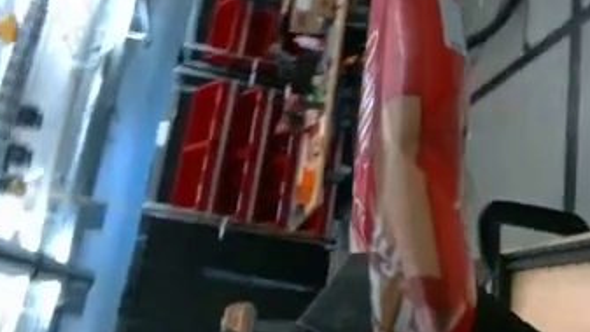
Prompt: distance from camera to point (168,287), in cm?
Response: 442.1 centimeters

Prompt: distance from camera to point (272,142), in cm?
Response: 437.3 centimeters

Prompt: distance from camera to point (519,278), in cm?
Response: 68.2 centimeters

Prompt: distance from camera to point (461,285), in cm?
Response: 6.9 centimeters

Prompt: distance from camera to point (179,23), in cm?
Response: 490.9 centimeters

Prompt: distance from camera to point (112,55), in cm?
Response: 472.6 centimeters

